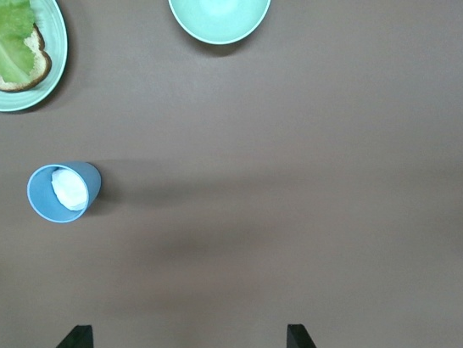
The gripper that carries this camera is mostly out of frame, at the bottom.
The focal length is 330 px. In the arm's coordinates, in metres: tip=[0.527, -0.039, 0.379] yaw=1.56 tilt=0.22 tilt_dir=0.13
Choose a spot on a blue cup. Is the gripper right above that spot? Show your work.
Blue cup: at (42, 199)
Where the gripper would land: (197, 174)
Error right in the image: about -0.215 m
Error up in the image: about -0.013 m
Image right, in the arm's axes = (cos(yaw), sin(yaw)) = (cos(1.56), sin(1.56)) = (0.011, 1.000)
Image up, in the arm's axes = (-sin(yaw), cos(yaw)) = (-1.000, 0.011)
Move = error right * image right + error up * image up = -0.215 * (0.011, 1.000) + (-0.013) * (-1.000, 0.011) = (0.011, -0.215) m
Target = tip + move = (0.527, -0.039) + (0.011, -0.215) = (0.538, -0.254) m
Length of the move = sqrt(0.011^2 + (-0.215)^2) = 0.215 m
Lined up (within 0.02 m)? 0.215 >= 0.02, so no
